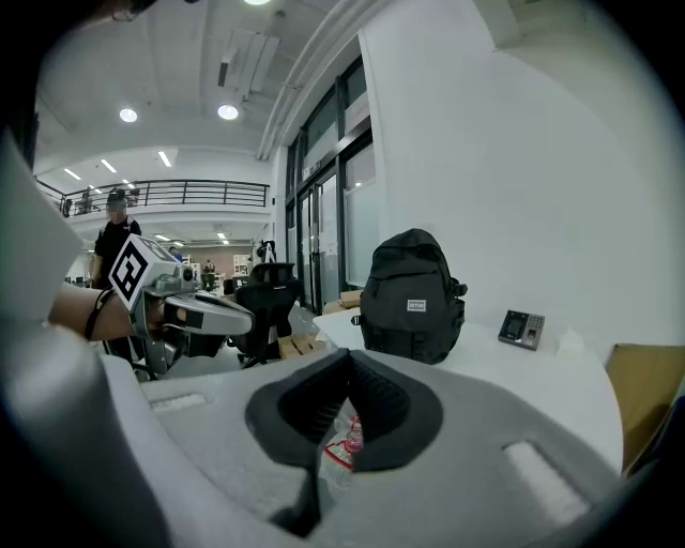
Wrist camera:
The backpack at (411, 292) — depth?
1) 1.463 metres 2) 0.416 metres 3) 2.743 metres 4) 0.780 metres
2) 0.416 metres
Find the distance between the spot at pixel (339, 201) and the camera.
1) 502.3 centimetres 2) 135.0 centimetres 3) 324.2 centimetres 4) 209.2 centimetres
4) 209.2 centimetres
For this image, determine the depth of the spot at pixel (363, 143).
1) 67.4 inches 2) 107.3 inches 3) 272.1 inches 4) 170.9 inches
1) 67.4 inches
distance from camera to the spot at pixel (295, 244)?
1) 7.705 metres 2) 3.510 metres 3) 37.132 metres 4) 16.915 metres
2) 3.510 metres
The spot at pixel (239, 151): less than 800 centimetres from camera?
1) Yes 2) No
1) Yes
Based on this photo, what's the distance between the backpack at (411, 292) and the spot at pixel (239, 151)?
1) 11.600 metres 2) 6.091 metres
2) 6.091 metres
